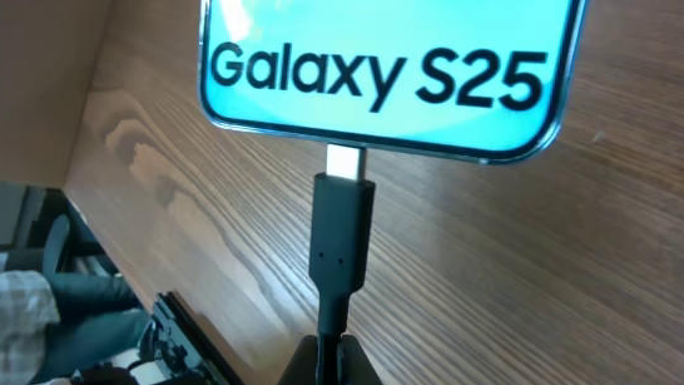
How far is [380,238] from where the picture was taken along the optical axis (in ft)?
1.129

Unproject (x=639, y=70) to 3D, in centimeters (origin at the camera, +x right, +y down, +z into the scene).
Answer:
(17.9, -7.3, 24.9)

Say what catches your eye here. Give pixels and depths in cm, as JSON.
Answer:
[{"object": "charger", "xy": [343, 236], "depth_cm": 8.5}, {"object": "phone", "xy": [386, 55], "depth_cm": 7.1}]

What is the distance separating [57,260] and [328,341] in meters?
1.414

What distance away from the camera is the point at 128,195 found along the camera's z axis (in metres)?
0.597

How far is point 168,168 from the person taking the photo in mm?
538

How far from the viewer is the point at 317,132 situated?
0.078 m

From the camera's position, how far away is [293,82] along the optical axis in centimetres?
7.9

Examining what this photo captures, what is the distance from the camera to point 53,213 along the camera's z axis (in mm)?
1999

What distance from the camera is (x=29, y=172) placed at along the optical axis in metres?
0.690

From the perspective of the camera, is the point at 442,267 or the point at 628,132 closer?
the point at 628,132

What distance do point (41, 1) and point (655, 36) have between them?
2.486 feet

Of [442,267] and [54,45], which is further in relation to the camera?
[54,45]

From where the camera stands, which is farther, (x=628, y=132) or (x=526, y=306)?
(x=526, y=306)

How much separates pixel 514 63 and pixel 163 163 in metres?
0.554

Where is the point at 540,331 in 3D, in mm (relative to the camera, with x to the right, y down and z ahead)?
(132, 92, 269)

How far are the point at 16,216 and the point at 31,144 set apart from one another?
5.221 ft

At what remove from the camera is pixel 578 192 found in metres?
0.263
